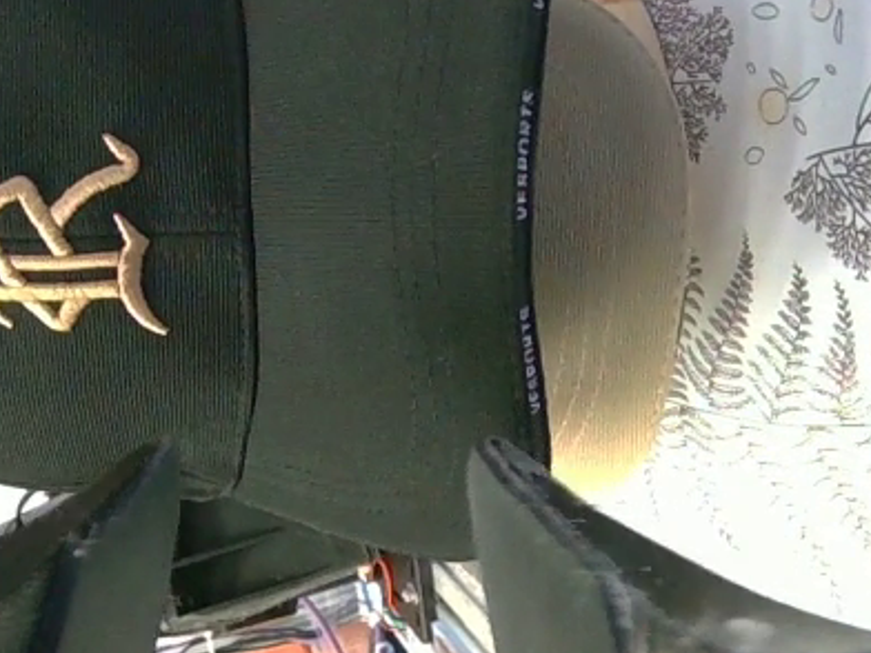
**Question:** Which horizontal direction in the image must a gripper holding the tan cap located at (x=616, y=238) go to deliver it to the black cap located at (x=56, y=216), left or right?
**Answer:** Left

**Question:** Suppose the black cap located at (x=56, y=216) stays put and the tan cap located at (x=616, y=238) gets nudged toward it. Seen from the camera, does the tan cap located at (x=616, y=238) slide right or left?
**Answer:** Left

